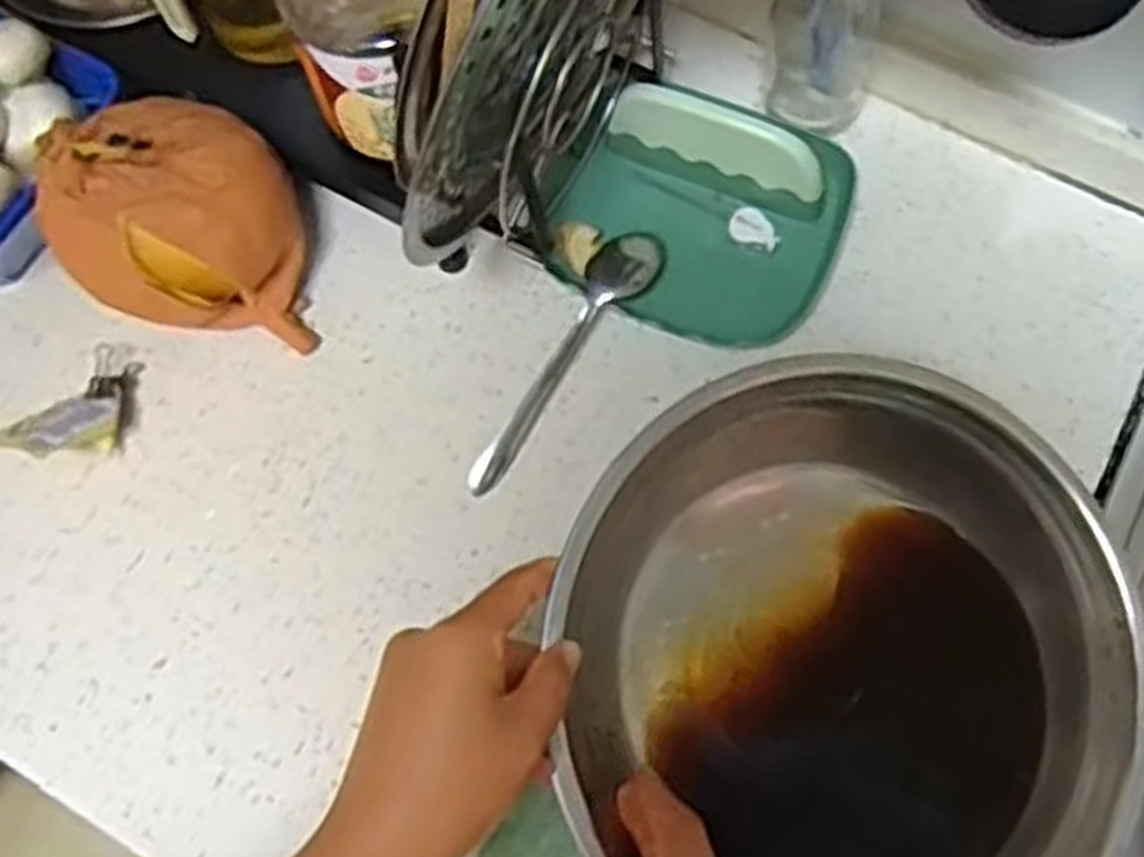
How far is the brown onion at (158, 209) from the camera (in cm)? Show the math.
Edge pixels: (36, 221), (305, 221)
Actual span across the line of sight ≈ 14.1 cm
Span in pixels = 305 - 36 = 269 px
Focal length ≈ 1110 px
Distance = focal length × actual span / span in pixels = 1110 × 14.1 / 269 = 58.2 cm
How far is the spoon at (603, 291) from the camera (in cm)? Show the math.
Edge pixels: (658, 239), (467, 485)
Actual span across the line of sight ≈ 16.7 cm
Span in pixels = √((658 - 467)² + (485 - 239)²) = 311 px
Distance = focal length × actual span / span in pixels = 1110 × 16.7 / 311 = 59.6 cm
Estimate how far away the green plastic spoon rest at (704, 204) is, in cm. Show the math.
Edge pixels: (574, 167), (833, 270)
Actual span across the line of sight ≈ 15.4 cm
Span in pixels = √((833 - 574)² + (270 - 167)²) = 279 px
Distance = focal length × actual span / span in pixels = 1110 × 15.4 / 279 = 61.3 cm
